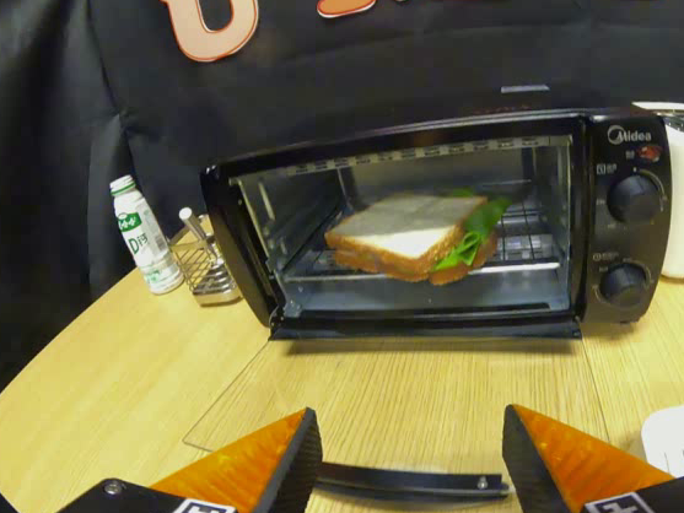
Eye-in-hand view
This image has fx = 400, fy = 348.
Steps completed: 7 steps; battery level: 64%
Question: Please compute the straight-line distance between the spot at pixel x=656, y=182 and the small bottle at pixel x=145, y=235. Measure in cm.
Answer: About 54.2 centimeters

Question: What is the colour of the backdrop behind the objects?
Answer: The backdrop is black.

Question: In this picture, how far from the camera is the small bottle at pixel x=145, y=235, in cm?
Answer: About 48.8 centimeters

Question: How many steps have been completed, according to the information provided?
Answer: Seven steps have been completed.

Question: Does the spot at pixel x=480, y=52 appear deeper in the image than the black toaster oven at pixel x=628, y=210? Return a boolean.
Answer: True

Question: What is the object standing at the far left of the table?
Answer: It is a small bottle.

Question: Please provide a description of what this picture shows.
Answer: The picture shows an open toaster oven with a sandwich inside it, standing on a wooden table before a dark cloth backdrop, with gripper fingers visible at the bottom edge.

